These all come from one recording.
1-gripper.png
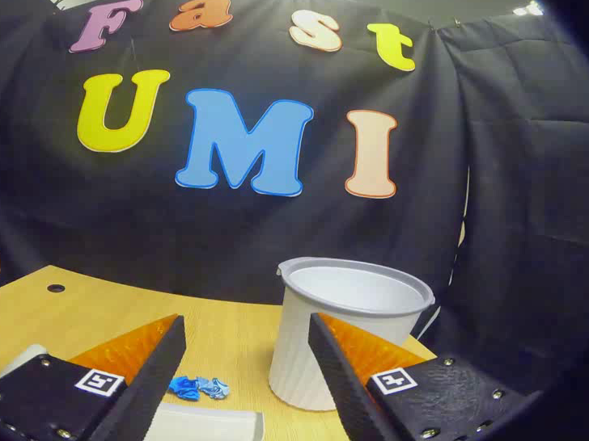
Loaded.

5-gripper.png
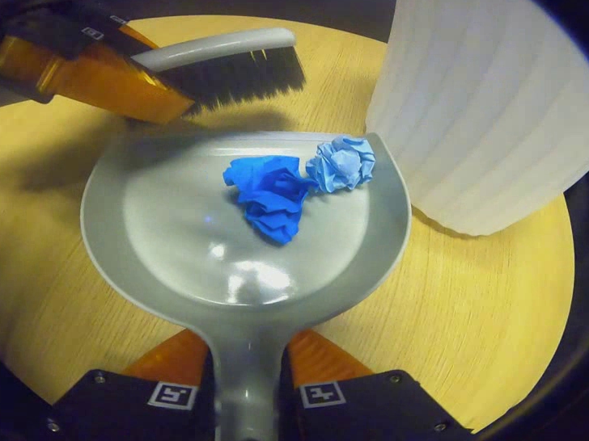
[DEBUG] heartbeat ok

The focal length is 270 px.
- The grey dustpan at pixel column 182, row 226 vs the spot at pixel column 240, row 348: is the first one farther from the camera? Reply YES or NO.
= YES.
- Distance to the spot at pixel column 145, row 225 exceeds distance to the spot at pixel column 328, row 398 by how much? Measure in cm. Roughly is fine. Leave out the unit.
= 8
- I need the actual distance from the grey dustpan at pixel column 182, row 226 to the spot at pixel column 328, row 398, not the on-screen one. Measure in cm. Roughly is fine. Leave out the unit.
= 14
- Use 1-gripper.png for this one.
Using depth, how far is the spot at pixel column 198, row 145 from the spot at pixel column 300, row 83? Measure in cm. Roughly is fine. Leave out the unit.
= 38
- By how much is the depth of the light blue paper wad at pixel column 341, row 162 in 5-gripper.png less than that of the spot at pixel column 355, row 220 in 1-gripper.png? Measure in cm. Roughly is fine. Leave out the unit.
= 62
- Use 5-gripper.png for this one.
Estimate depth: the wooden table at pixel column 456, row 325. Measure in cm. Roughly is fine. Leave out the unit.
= 16
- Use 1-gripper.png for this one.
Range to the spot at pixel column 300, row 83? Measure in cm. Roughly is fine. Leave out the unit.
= 73
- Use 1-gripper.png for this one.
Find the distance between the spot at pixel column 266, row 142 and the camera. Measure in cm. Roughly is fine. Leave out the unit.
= 72
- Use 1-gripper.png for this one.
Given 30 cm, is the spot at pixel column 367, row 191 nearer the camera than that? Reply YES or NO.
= NO.
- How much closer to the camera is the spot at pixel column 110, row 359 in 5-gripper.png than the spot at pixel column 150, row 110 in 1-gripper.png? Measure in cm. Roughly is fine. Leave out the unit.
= 53
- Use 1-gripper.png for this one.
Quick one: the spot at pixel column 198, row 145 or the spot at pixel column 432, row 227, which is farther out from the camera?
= spot at pixel column 432, row 227
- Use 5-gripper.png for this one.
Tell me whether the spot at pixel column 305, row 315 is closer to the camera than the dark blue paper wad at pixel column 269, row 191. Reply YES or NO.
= YES.
